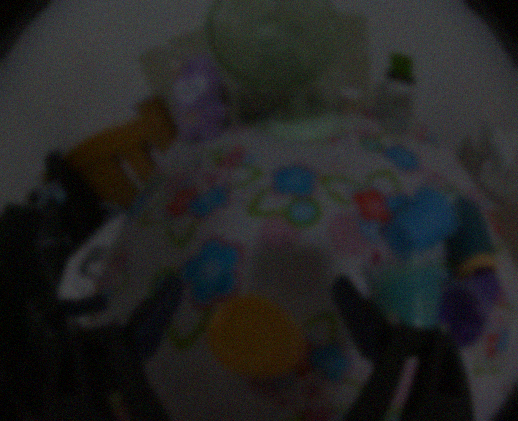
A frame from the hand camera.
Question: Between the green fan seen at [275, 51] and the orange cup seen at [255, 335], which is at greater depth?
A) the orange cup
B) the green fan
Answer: B

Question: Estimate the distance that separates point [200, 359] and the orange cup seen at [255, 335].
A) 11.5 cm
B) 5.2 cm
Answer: A

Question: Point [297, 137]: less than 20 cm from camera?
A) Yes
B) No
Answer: B

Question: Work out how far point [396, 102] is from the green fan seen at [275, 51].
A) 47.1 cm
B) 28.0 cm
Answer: B

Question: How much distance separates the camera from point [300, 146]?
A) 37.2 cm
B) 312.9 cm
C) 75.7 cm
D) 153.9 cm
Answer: A

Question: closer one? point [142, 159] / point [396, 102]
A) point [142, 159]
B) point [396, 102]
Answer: B

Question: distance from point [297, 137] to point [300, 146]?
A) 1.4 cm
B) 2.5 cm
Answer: B

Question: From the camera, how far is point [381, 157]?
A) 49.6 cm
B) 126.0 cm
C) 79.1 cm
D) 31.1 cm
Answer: D

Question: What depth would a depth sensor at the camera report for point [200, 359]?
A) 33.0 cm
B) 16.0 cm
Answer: B

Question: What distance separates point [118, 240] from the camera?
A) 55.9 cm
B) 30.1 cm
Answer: B

